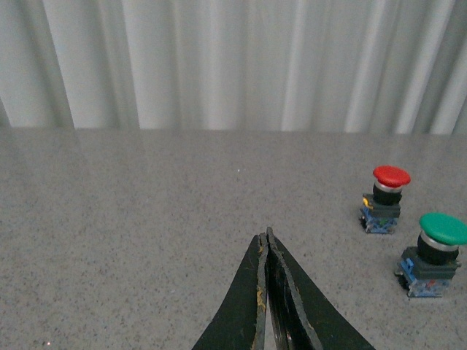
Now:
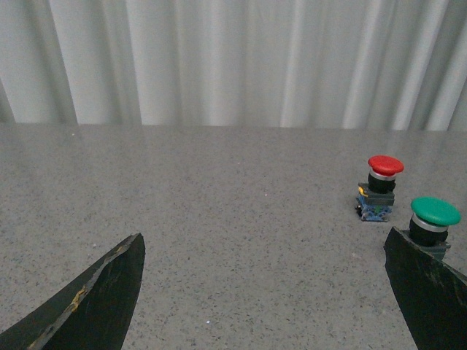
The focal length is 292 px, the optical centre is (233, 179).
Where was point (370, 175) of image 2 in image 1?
[375, 186]
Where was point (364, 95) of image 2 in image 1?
[367, 98]
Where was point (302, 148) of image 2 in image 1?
[303, 153]
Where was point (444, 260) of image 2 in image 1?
[454, 278]
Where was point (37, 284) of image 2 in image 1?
[28, 304]
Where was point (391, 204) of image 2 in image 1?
[397, 216]
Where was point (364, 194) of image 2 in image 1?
[369, 206]
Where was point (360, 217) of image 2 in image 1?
[365, 229]
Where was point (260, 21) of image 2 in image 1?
[260, 23]
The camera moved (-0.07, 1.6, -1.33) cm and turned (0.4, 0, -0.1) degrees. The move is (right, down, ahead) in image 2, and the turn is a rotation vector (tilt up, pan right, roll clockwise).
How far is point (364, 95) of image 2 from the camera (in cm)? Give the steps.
In image 1: (367, 98)
Lens distortion: small
Corrected for the turn = (367, 98) rotated by (-0.4, 0, 0.1) degrees = (367, 100)
Disparity in y = 100 - 95 = 5 px, too small to triangulate
Depth by eye ≈ 63.5 cm
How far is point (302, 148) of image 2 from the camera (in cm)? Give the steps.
In image 1: (303, 153)
Lens distortion: small
Corrected for the turn = (303, 153) rotated by (-0.4, 0, 0.1) degrees = (303, 155)
Disparity in y = 155 - 148 = 7 px, too small to triangulate
Depth by eye ≈ 56.7 cm
